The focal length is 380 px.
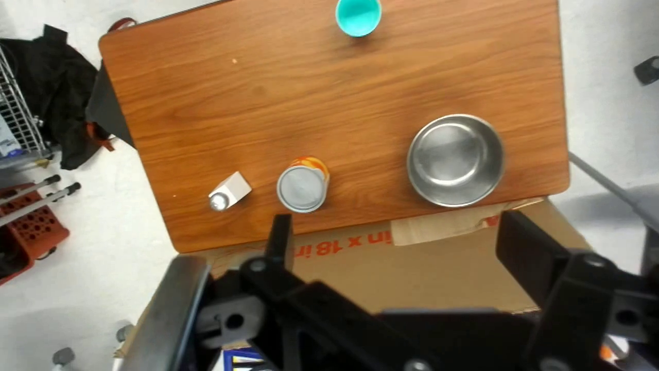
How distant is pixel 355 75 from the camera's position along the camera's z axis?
49.3 centimetres

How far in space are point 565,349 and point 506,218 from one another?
0.285 ft

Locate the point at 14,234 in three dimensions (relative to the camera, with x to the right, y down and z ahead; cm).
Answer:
(-106.8, 16.2, 128.2)

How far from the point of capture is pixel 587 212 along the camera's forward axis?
1.219 meters

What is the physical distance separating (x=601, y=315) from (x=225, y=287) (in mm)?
97

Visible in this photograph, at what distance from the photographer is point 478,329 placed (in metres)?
0.091

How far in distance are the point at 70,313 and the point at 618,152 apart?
7.135 ft

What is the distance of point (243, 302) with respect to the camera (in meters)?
0.112

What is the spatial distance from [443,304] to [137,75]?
503mm

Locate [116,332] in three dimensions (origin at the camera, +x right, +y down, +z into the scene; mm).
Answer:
(-931, 636, 1651)

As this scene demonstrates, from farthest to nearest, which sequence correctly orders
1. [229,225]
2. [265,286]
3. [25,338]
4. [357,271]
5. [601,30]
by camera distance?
[25,338], [601,30], [229,225], [357,271], [265,286]

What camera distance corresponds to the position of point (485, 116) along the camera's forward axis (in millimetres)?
488

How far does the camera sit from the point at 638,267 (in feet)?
4.111

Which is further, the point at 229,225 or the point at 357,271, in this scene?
the point at 229,225

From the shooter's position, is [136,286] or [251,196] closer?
[251,196]

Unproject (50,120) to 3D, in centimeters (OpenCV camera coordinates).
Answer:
(-97.5, -22.9, 132.0)

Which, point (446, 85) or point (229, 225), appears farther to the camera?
point (229, 225)

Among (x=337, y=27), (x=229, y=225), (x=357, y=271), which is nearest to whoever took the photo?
(x=337, y=27)

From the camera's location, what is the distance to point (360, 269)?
20.29 inches

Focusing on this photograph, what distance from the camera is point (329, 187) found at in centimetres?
54.5

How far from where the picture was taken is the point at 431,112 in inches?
19.48

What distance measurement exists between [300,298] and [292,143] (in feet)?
1.476

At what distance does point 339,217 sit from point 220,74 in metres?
0.259
